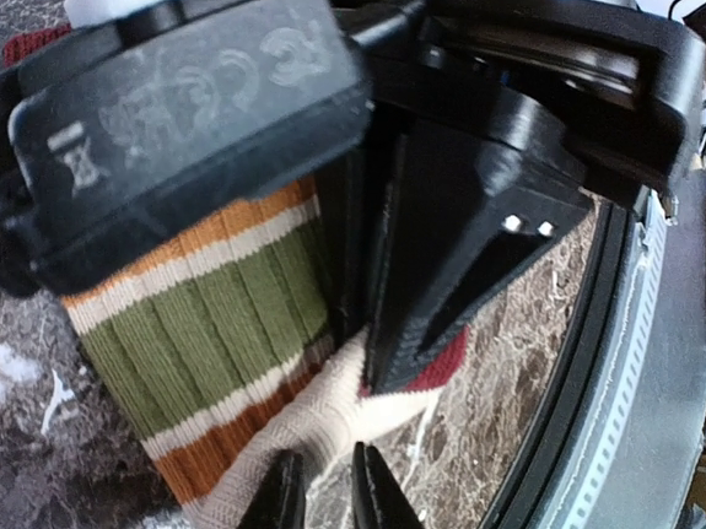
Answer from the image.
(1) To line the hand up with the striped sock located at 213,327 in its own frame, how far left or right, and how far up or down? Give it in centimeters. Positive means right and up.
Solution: -2.9, 2.2
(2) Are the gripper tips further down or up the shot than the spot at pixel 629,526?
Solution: up
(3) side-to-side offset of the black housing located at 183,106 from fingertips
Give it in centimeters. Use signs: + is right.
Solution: -1.5
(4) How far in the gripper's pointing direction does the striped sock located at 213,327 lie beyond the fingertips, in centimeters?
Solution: 2.4
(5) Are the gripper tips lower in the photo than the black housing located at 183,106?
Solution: yes
